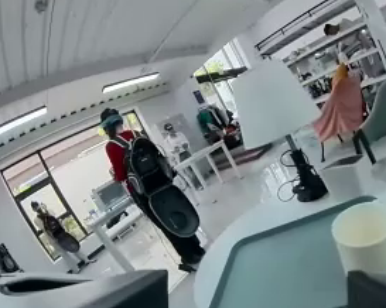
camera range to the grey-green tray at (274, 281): 0.31 m
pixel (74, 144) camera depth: 4.85 m
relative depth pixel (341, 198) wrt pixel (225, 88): -4.72 m
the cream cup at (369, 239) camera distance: 0.17 m
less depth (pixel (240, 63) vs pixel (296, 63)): pixel (296, 63)
